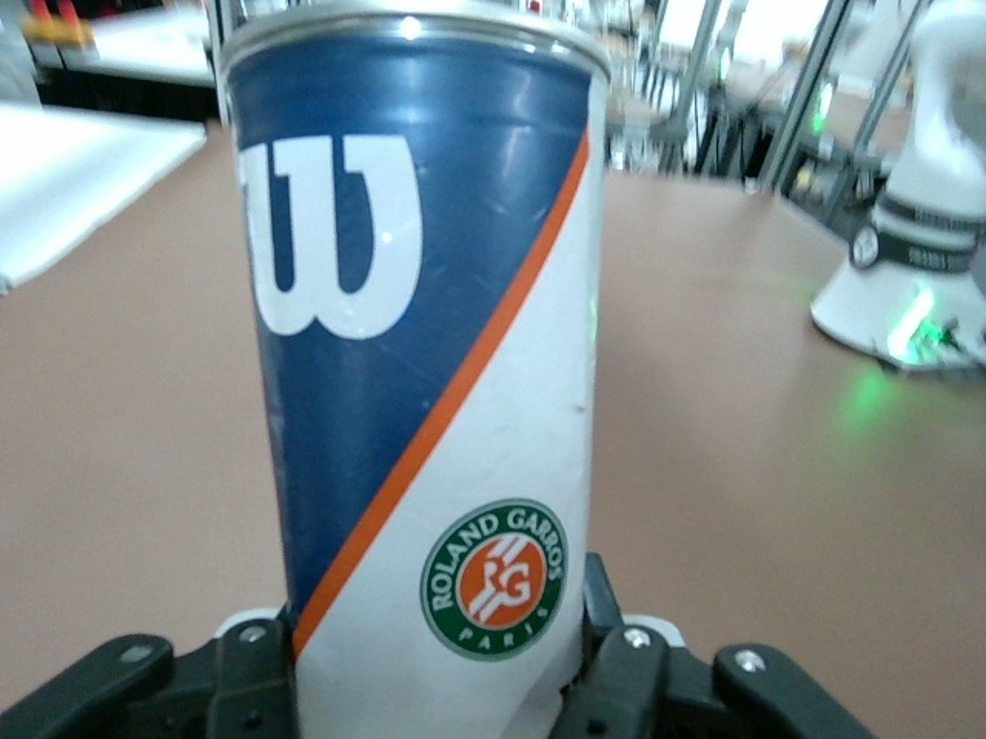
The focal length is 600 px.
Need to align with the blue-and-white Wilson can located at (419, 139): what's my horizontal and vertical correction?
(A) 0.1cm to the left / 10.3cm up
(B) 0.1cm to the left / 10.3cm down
A
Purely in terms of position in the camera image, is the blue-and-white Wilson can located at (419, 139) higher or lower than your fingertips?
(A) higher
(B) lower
A
